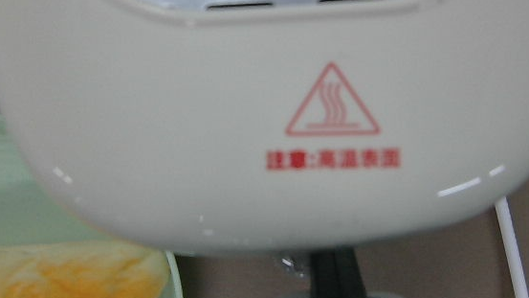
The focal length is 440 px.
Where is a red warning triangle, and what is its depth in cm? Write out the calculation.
Position in the image: (331, 110)
Opposite edges: (332, 63), (332, 135)
Size in the image = 135 - 63 = 72 px
Real size: about 1.4 cm
Depth = focal length * real size / size in the image = 440 * 1.4 / 72 = 8.6 cm
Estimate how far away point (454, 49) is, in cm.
8.6
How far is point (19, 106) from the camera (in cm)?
8.5
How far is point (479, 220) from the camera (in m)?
0.247
